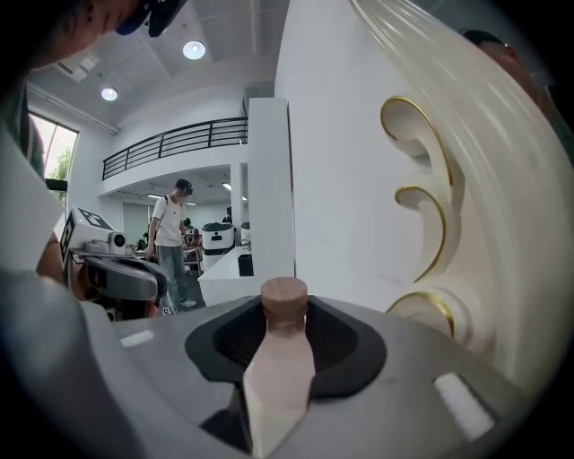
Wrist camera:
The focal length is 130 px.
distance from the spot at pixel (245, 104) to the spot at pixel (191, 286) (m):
4.74
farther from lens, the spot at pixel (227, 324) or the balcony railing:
balcony railing
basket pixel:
basket not found
